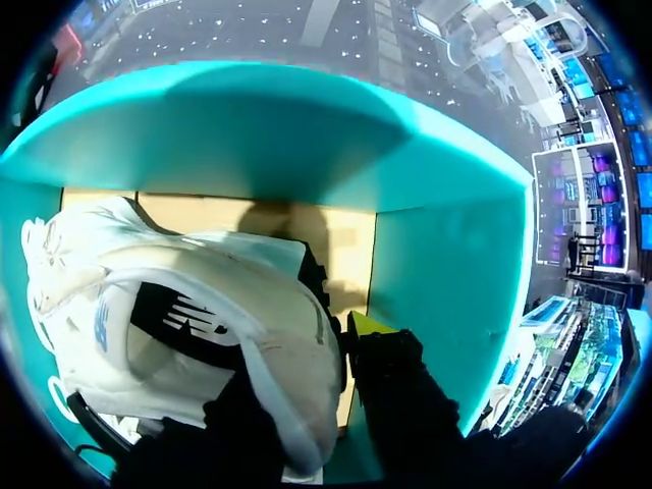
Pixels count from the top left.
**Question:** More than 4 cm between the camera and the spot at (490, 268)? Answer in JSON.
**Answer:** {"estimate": true}

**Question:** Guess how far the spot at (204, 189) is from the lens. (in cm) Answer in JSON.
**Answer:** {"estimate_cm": 12.5}

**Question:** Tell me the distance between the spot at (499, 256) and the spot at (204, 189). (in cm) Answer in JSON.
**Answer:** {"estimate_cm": 16.9}

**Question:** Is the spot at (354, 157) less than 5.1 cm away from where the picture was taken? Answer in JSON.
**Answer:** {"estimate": false}

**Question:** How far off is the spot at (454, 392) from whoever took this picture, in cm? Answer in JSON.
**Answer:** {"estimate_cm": 7.5}

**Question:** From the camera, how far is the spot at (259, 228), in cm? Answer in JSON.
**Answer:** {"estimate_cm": 15.7}

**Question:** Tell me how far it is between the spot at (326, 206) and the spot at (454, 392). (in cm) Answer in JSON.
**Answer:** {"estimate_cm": 15.4}

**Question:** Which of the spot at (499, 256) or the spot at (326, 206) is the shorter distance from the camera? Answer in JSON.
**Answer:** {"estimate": "spot at (499, 256)"}

